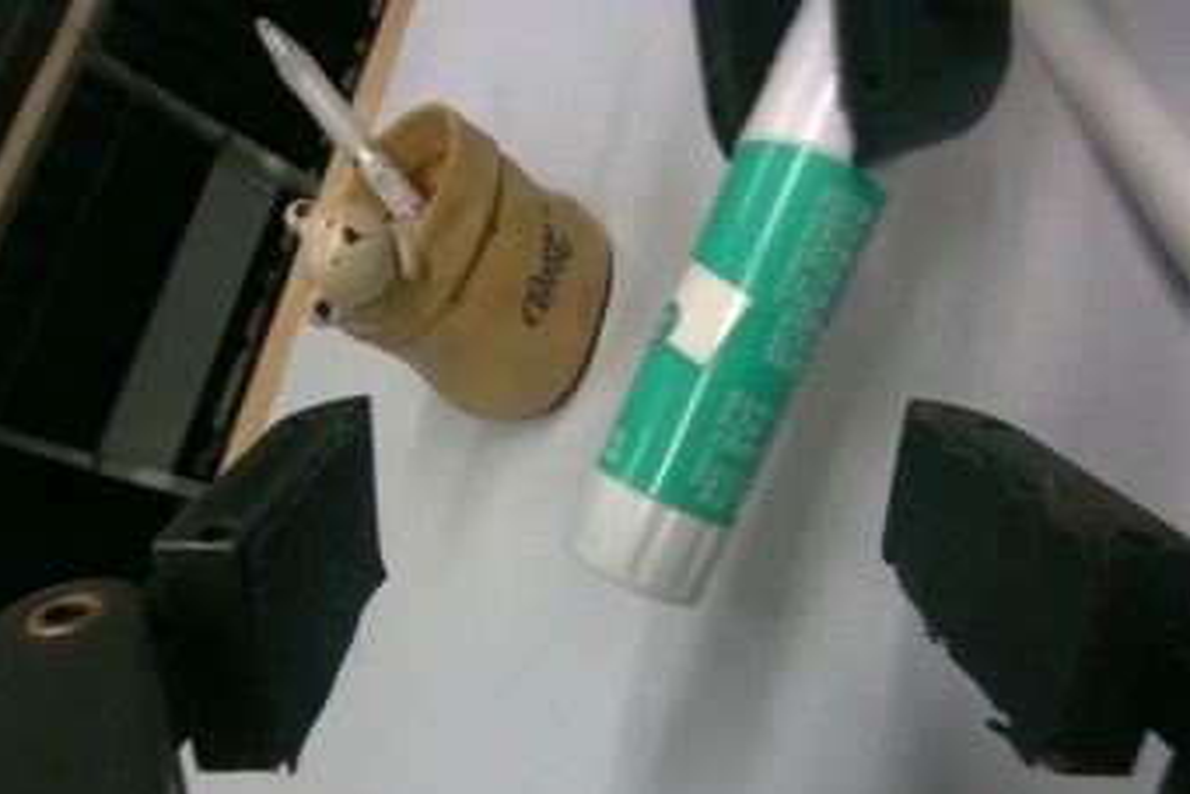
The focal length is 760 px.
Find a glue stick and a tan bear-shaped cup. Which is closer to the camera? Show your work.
Glue stick: pixel (796, 204), depth ≈ 11.0 cm
Tan bear-shaped cup: pixel (484, 309), depth ≈ 23.1 cm
Depths: 11.0 < 23.1
Closer to the camera: glue stick
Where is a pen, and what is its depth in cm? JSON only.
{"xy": [309, 82], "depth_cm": 24.9}
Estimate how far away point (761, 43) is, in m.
0.13
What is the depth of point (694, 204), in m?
0.26
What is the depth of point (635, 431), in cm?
11.7
